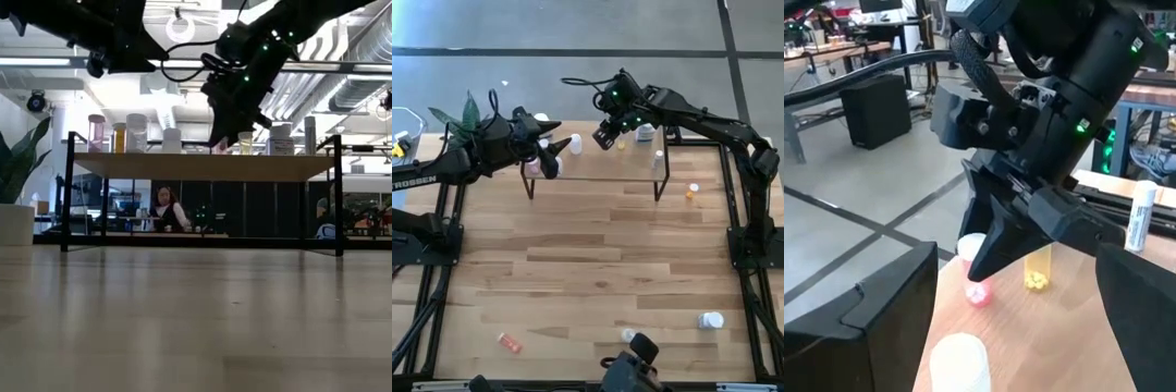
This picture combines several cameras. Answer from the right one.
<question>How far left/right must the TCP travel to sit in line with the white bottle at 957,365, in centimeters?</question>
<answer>Close to 2.9 centimeters left.</answer>
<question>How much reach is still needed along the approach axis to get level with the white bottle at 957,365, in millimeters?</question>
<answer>About 50 millimeters, forward only.</answer>
